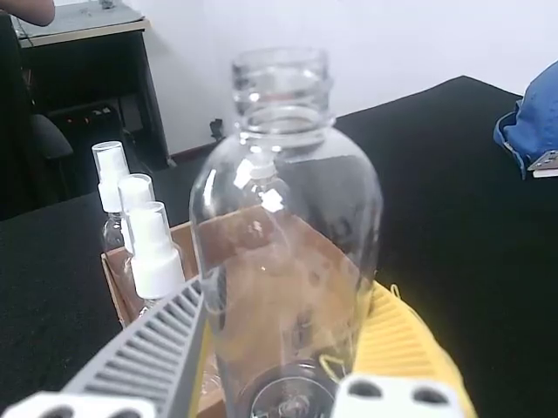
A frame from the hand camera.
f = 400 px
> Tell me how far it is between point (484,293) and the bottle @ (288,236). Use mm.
Close to 312 mm.
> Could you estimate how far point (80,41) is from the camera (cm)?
It's about 148.6 cm away.
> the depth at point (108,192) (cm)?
The camera is 26.3 cm from point (108,192).
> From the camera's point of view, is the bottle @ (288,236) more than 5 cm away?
yes
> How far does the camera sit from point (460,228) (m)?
I'd estimate 0.406 m.
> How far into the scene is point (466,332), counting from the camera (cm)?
Around 30.4 cm.
